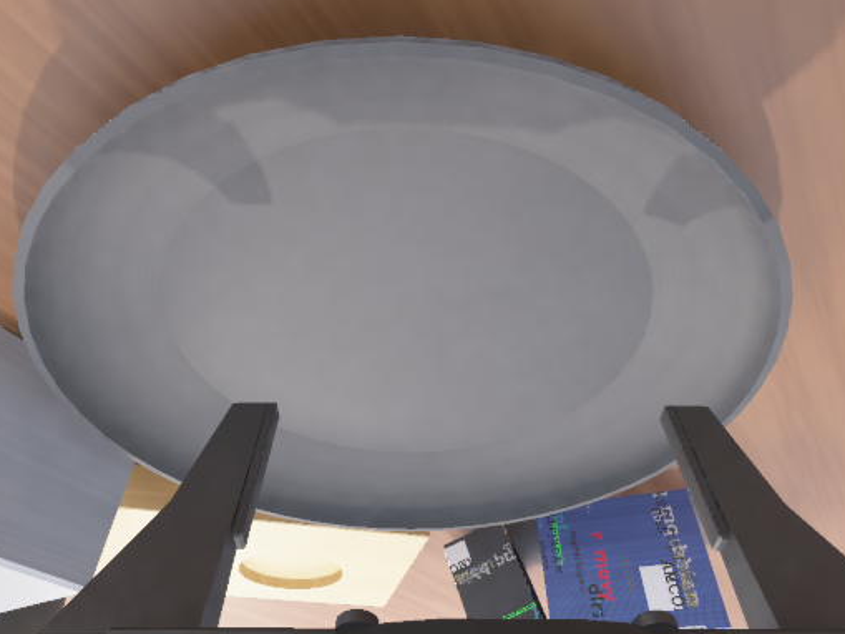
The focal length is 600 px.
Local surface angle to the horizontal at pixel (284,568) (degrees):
0 deg
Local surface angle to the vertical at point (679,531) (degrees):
0 deg
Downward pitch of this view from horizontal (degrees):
41 deg
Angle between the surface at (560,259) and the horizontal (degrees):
0 deg
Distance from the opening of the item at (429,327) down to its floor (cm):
2 cm
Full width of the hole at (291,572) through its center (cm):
4 cm
